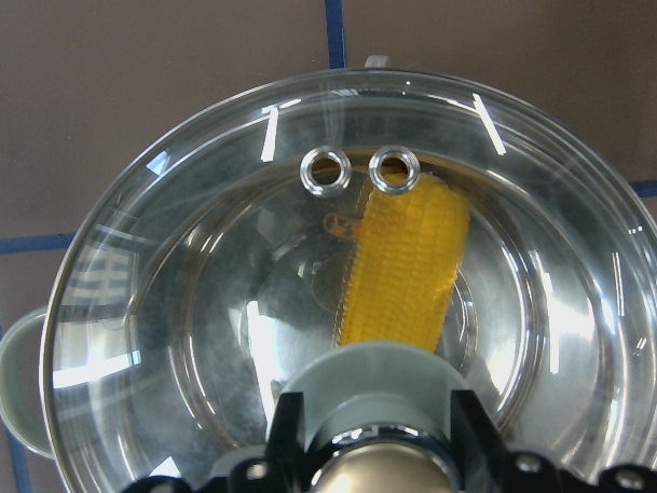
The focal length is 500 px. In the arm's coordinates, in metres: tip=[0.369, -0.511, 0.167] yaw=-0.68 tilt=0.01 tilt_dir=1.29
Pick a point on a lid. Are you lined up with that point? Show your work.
Lid: pixel (203, 279)
Spot straight below the gripper: (376, 418)
Offset right in the image ≈ -0.082 m
Offset up in the image ≈ 0.029 m
Image right, in the arm's axes = (cos(yaw), sin(yaw)) = (cos(-0.68), sin(-0.68)) = (0.778, -0.629)
Image up, in the arm's axes = (-sin(yaw), cos(yaw)) = (0.629, 0.778)
Move = offset right × image right + offset up × image up = -0.082 × (0.778, -0.629) + 0.029 × (0.629, 0.778) = (-0.046, 0.074) m
Goal = tip + move = (0.369, -0.511) + (-0.046, 0.074) = (0.323, -0.437) m
Distance to move = √((-0.046)² + 0.074²) = 0.087 m
Lined up (within 0.02 m)? 0.087 ≥ 0.02, so no
